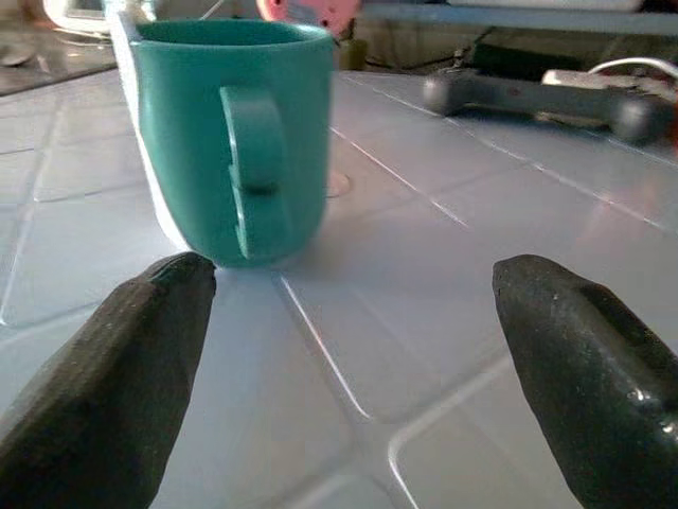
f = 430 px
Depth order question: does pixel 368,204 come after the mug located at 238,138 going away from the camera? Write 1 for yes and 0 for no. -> 1
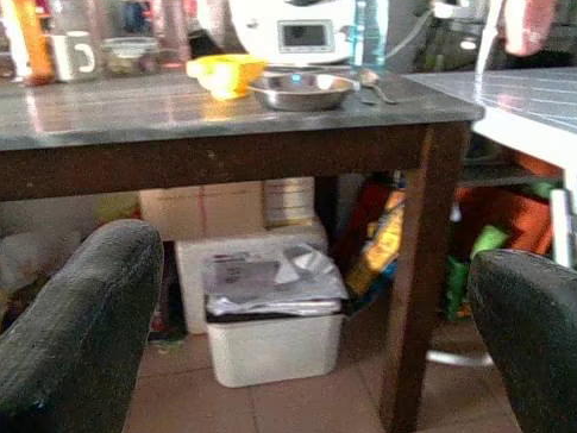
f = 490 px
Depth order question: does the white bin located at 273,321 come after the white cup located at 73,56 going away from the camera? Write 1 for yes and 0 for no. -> 1
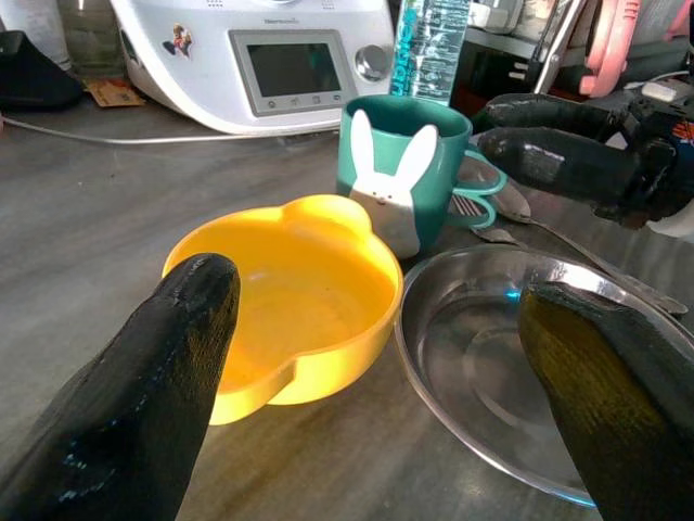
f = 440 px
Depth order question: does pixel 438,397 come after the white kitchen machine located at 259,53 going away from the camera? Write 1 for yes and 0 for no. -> 0
